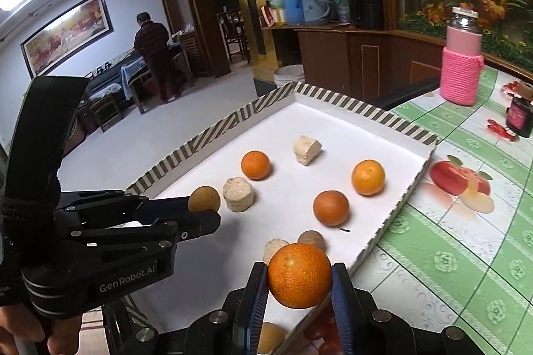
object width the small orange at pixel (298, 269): 2.9 cm
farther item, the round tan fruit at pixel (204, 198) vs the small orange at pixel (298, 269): the round tan fruit
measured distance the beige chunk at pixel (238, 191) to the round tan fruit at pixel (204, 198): 5.3 cm
